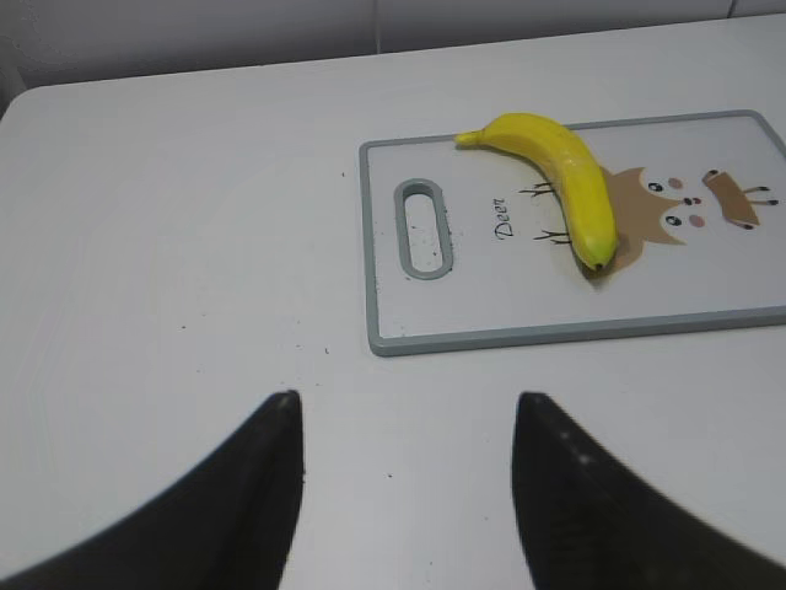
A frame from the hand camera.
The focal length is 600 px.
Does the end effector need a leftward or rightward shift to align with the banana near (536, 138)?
right
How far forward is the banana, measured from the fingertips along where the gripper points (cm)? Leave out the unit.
39.8
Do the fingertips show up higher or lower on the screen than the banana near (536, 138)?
lower
